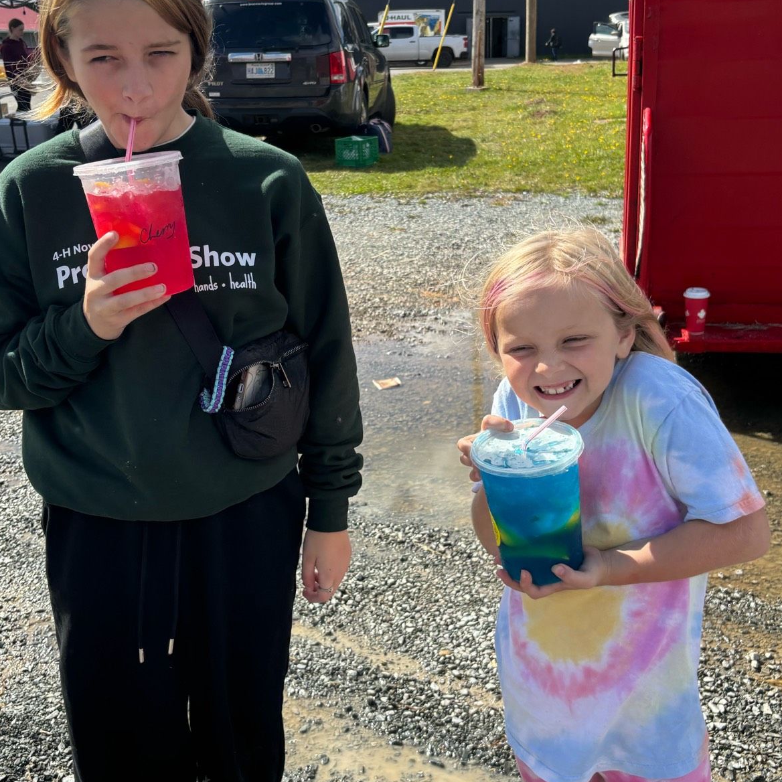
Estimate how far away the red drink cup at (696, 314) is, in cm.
432.0
